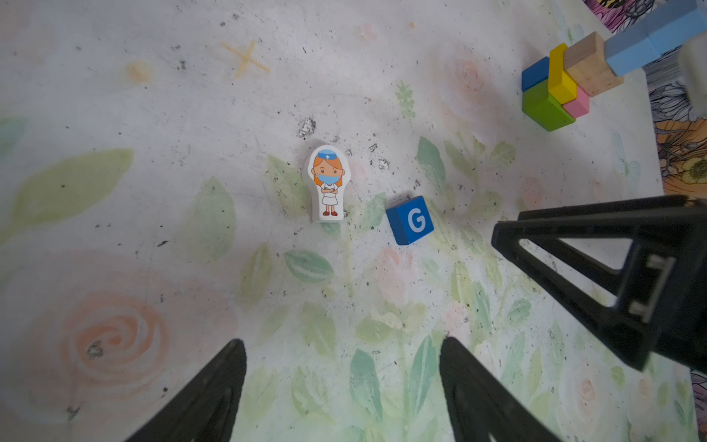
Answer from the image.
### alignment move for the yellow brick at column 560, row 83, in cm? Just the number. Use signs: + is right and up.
[25.0, 8.4]

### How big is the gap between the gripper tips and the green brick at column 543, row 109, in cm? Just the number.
37.1

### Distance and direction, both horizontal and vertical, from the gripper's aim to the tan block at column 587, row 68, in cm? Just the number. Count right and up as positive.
[27.5, 9.8]

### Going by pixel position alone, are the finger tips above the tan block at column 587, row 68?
no

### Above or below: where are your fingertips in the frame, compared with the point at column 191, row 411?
above

